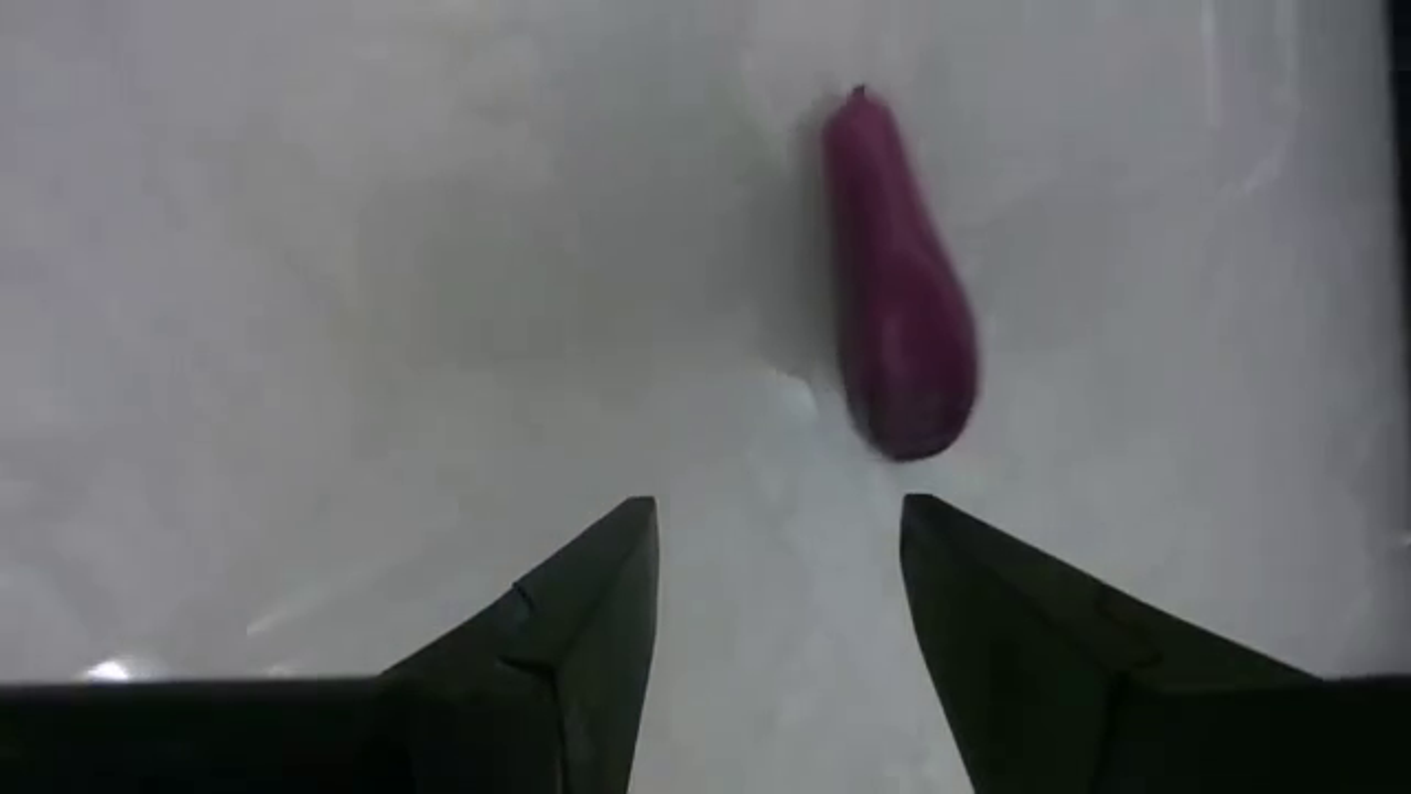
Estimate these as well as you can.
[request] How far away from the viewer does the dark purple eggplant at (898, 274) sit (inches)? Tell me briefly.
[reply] Measured from the camera, the dark purple eggplant at (898, 274) is 4.7 in away.
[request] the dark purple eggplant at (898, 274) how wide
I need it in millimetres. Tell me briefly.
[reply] To fit around the dark purple eggplant at (898, 274), the fingers should spread 20 mm.
